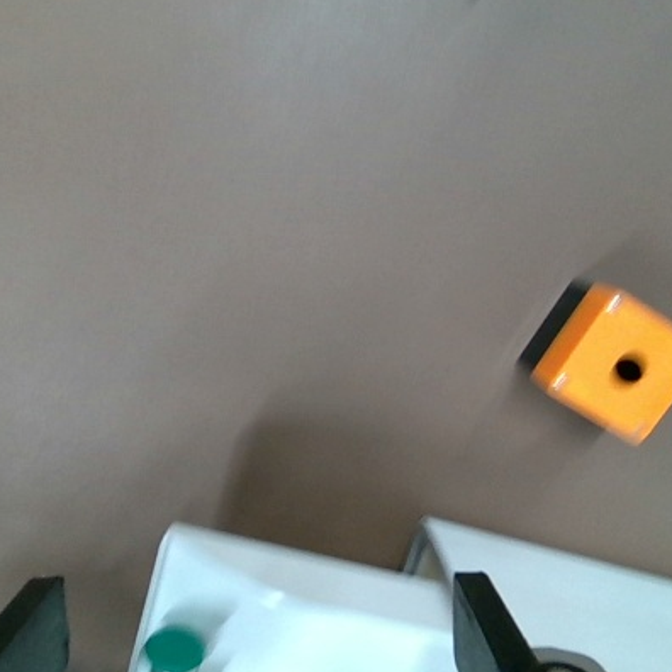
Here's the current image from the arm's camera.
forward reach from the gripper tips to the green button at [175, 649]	224 mm.
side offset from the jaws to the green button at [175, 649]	Left 65 mm.
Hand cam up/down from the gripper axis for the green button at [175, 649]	Down.
